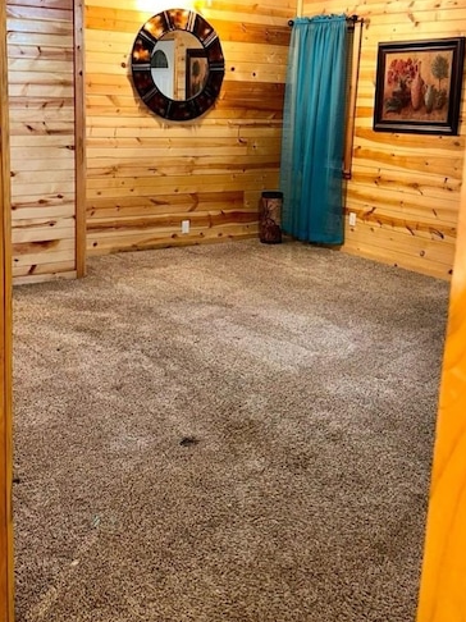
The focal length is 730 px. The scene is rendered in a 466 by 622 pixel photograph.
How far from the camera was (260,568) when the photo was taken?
230 cm

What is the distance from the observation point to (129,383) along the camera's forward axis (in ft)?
11.9

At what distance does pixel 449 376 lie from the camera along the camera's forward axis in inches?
26.5

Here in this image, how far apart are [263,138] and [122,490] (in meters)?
4.84

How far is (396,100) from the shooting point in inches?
231

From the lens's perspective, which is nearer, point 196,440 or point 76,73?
point 196,440

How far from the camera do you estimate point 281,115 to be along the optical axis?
22.8ft

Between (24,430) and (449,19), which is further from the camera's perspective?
(449,19)

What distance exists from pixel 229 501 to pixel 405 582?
0.67 meters

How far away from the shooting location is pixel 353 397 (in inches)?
140

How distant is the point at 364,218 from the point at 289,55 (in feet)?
5.50

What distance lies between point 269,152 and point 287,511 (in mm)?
4891

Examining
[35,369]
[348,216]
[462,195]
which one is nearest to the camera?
[462,195]

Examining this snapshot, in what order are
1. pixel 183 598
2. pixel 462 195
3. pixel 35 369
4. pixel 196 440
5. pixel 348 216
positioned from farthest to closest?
pixel 348 216 > pixel 35 369 > pixel 196 440 > pixel 183 598 > pixel 462 195

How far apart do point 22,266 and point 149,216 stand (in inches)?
55.4

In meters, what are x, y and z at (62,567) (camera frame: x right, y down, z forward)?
(-0.52, 0.77, 2.27)

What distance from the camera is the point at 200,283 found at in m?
5.40

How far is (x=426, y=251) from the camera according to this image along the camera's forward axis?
19.4 ft

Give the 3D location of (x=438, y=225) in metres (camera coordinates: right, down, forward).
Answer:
(1.64, -0.68, 5.76)

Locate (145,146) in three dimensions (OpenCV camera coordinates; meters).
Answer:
(-0.75, -1.41, 6.08)

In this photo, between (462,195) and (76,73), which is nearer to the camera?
(462,195)

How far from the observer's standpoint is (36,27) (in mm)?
4859

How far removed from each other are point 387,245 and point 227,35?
92.7 inches
